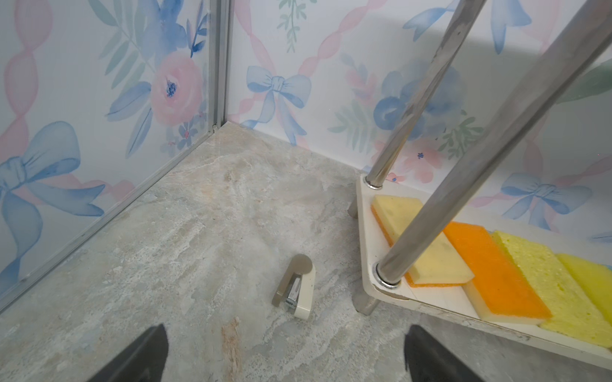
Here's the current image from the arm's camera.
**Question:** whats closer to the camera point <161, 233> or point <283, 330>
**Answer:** point <283, 330>

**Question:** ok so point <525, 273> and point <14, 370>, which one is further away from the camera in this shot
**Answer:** point <525, 273>

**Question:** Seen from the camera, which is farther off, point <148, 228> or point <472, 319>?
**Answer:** point <148, 228>

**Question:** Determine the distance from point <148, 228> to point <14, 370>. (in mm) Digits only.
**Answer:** 159

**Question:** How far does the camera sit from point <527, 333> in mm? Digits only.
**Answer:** 267

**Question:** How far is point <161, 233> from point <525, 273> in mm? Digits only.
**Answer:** 442

